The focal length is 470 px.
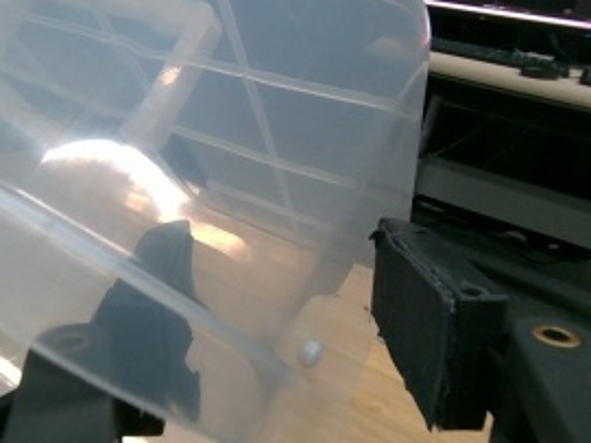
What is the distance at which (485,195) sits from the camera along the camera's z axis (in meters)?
1.662

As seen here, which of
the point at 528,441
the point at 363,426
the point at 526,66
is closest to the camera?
the point at 528,441

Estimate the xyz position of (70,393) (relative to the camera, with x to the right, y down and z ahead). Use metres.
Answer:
(-0.029, 0.022, 0.058)

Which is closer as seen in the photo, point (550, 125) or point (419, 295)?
point (419, 295)

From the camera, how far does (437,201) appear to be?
215.5 centimetres

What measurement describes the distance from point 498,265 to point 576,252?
350 mm

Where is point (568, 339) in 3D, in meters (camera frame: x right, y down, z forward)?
(0.040, 0.017, 0.074)

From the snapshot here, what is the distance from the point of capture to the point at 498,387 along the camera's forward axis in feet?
0.242

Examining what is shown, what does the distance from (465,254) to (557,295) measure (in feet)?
1.075

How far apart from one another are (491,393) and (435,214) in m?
2.137

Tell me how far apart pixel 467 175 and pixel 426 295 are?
1.684 m

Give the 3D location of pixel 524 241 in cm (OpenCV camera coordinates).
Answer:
(93.3, 8.1, 205.0)

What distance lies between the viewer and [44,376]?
0.195ft

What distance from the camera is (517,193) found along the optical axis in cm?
161.5

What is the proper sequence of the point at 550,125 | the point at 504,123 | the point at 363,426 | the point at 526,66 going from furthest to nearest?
the point at 504,123, the point at 526,66, the point at 550,125, the point at 363,426

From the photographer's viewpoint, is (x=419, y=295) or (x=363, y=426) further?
(x=363, y=426)

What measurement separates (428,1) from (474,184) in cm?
60.7

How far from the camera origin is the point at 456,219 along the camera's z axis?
213.2 cm

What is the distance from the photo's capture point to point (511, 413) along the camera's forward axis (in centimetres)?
7.0

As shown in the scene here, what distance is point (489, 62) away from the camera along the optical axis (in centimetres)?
134.5

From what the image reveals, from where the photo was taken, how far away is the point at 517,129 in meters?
1.725

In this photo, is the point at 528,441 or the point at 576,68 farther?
the point at 576,68

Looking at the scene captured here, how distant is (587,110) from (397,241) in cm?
116.1
